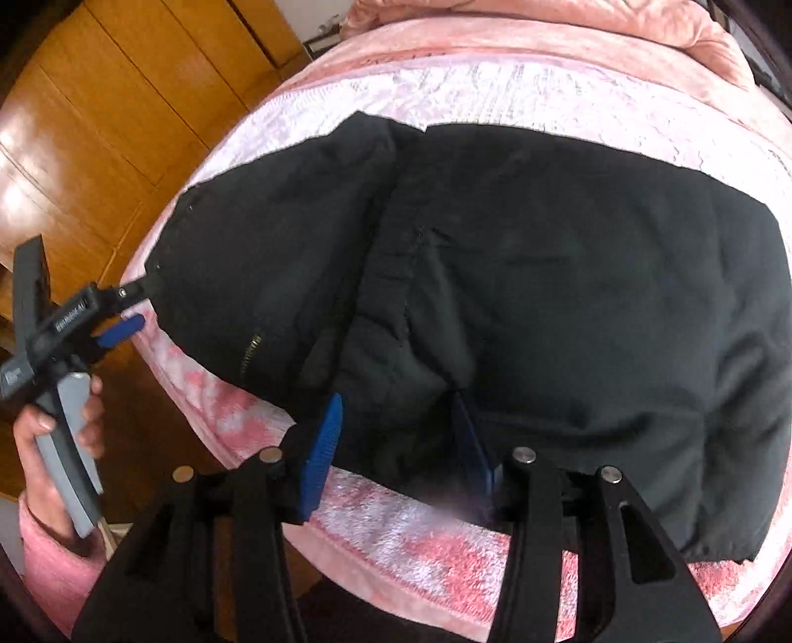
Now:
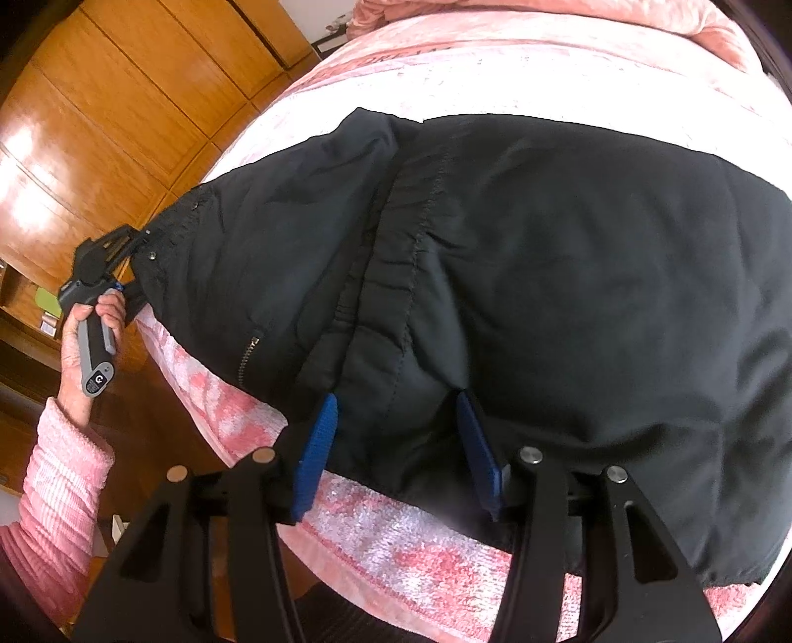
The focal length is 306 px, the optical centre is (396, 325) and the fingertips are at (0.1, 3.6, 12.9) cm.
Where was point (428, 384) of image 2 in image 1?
[425, 375]
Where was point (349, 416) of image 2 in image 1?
[350, 410]
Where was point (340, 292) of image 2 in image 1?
[340, 287]
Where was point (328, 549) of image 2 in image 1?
[335, 543]
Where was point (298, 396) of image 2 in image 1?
[300, 392]
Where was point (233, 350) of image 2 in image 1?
[233, 348]
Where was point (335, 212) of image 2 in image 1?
[338, 215]
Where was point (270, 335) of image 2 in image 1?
[270, 332]
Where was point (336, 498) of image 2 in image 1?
[343, 492]
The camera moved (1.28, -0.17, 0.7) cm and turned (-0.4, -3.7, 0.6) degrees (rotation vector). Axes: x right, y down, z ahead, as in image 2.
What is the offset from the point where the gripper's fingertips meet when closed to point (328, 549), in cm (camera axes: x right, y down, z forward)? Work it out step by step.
Match in image 1: (335, 543)
Lens distortion: too large to triangulate
Depth: about 11.8 cm
Right of the camera: about -3.4 cm
Down from the camera: about 11.0 cm
From the fingertips = (right, down, depth) - fingertips = (-3.4, 11.0, 11.8) - (0.1, 3.6, 12.9) = (-3.5, 7.4, -1.1) cm
Between the fingers? no
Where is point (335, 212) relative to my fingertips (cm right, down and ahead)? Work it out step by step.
Match in image 1: (338, 215)
Lens distortion: small
Corrected for the turn = (338, 215) rotated by (0.4, 3.7, -0.6) degrees = (357, 214)
Disparity in x = 357 - 335 = 22 px
Pixels from centre = 357 - 396 = -39 px
Depth = (focal length * move right - pixels from centre * move ahead) / disparity = (306 * 1.28 - (-39) * 0.7) / 22 = (391.68 - (-27.3)) / 22 = 418.98 / 22 = 19.0 cm
Right of the camera: about -4.0 cm
Down from the camera: about -7.5 cm
From the fingertips = (right, down, depth) - fingertips = (-4.0, -7.5, 19.0) - (0.1, 3.6, 12.9) = (-4.1, -11.1, 6.1) cm
Between the fingers? no
